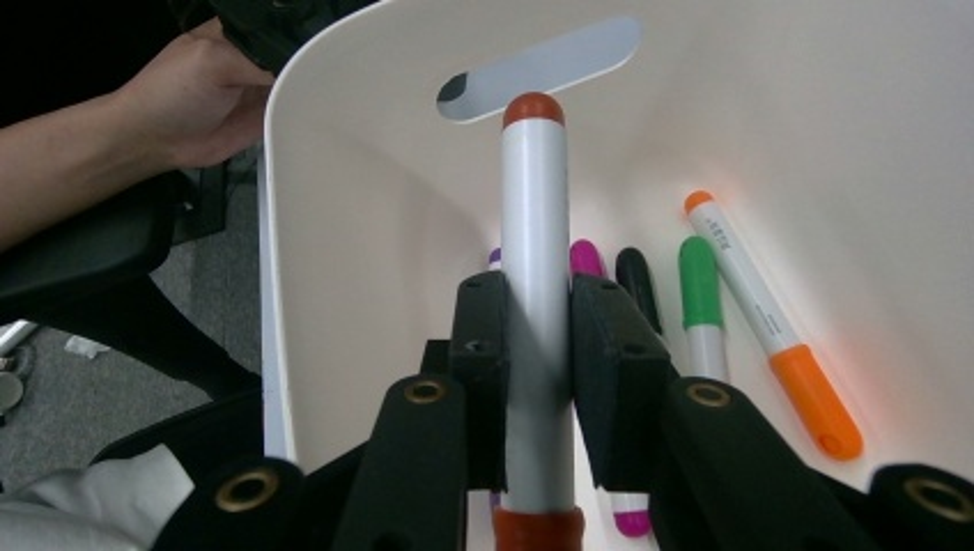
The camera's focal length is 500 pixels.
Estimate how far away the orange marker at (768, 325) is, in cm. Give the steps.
Physical size ≈ 13.1 cm
Opposite edges: (689, 195), (851, 460)
Apparent size = √((851 - 689)² + (460 - 195)²) = 311 px
Depth = focal length × physical size / apparent size = 500 × 13.1 / 311 = 21.1 cm
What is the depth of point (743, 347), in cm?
22.2
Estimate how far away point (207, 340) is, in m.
0.477
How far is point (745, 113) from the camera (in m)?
0.210
